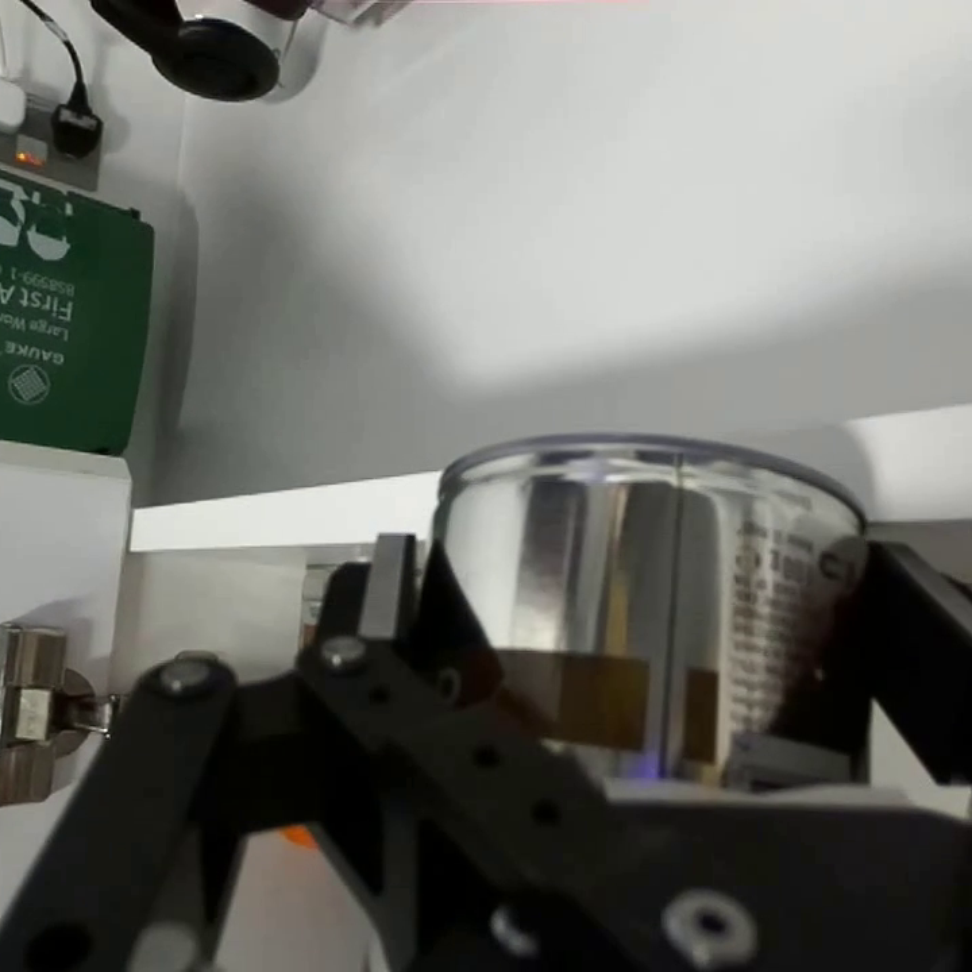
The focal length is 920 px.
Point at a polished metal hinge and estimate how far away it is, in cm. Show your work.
Location: (46, 710)
Endpoints: (38, 801), (59, 631)
Apparent span = sqrt((59 - 38)^2 + (801 - 631)^2) = 171 px
Actual span ≈ 6.4 cm
Depth = focal length * actual span / apparent span = 920 * 6.4 / 171 = 34.4 cm
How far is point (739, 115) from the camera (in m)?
0.502
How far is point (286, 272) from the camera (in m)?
0.872
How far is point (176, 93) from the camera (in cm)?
110.3
